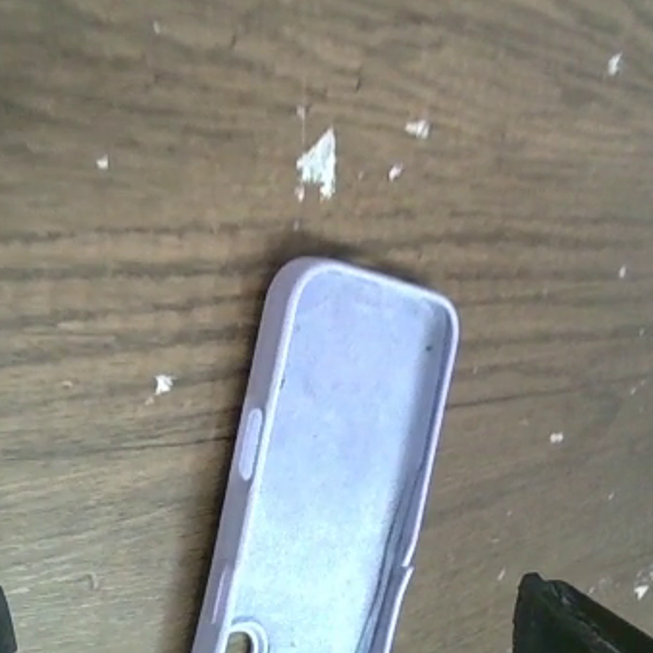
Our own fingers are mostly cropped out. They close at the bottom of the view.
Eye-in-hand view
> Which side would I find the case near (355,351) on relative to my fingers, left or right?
right
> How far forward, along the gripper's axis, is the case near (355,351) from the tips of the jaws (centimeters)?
13.7
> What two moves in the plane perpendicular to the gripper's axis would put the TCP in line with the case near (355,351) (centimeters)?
2.9 right, 2.5 down
